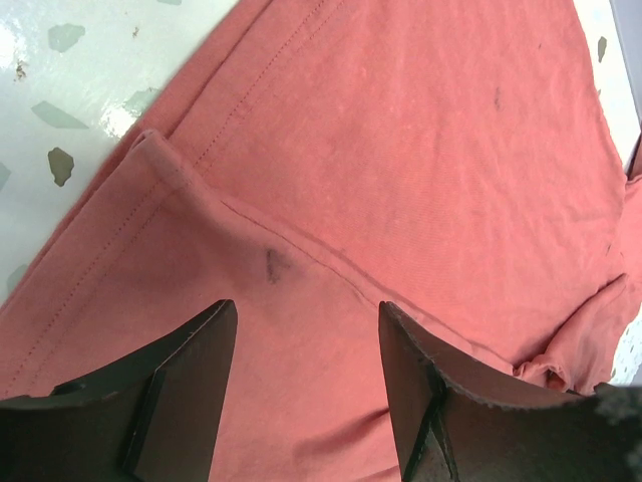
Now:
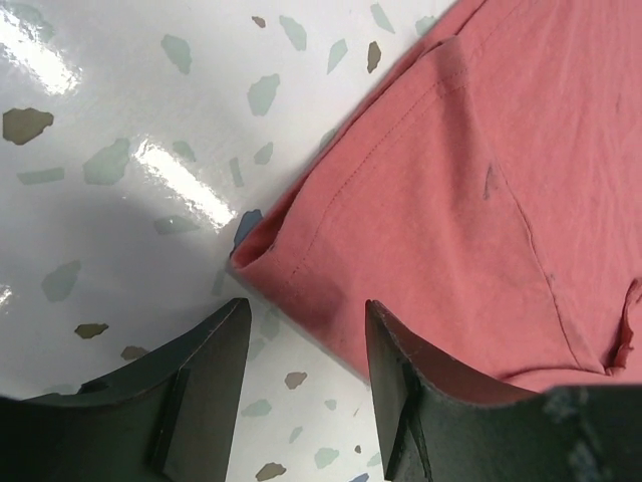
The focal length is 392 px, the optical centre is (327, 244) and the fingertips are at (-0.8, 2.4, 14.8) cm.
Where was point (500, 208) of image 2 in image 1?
[303, 282]
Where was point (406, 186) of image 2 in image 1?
[154, 296]
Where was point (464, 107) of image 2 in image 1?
[196, 208]
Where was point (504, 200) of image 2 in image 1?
[306, 273]
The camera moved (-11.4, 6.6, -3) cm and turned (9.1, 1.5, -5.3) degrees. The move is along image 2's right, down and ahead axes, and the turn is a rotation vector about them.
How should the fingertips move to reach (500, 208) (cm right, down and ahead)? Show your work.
Same point in image 1: (303, 282)
Lens distortion: small
With the camera's turn undone = (303, 282) rotated by (-9.1, -1.5, 5.3) degrees = (285, 343)
Disparity in x = 285 - 500 = -215 px
Pixels from centre = 285 - 327 = -42 px
Depth = (focal length * move right - pixels from centre * move ahead) / disparity = (392 * (-11.4) - (-42) * (-3)) / (-215) = (-4468.8 - 126) / (-215) = -4594.8 / (-215) = 21.4 cm
Right of the camera = (x - centre x) * depth / focal length = (500 - 327) * 21.4 / 392 = 9.4 cm
Down from the camera = (y - centre y) * depth / focal length = (208 - 244) * 21.4 / 392 = -2.0 cm
From the fingertips = (right, down, depth) - fingertips = (9.4, -2.0, 21.4) - (-0.8, 2.4, 14.8) = (10.2, -4.4, 6.6) cm
Between the fingers? no
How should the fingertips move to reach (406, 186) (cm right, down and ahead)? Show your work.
Same point in image 1: (154, 296)
Lens distortion: small
With the camera's turn undone = (154, 296) rotated by (-9.1, -1.5, 5.3) degrees = (129, 345)
Disparity in x = 129 - 406 = -277 px
Pixels from centre = 129 - 327 = -198 px
Depth = (focal length * move right - pixels from centre * move ahead) / disparity = (392 * (-11.4) - (-198) * (-3)) / (-277) = (-4468.8 - 594) / (-277) = -5062.8 / (-277) = 18.3 cm
Right of the camera = (x - centre x) * depth / focal length = (406 - 327) * 18.3 / 392 = 3.7 cm
Down from the camera = (y - centre y) * depth / focal length = (186 - 244) * 18.3 / 392 = -2.7 cm
From the fingertips = (right, down, depth) - fingertips = (3.7, -2.7, 18.3) - (-0.8, 2.4, 14.8) = (4.5, -5.1, 3.5) cm
Between the fingers? no
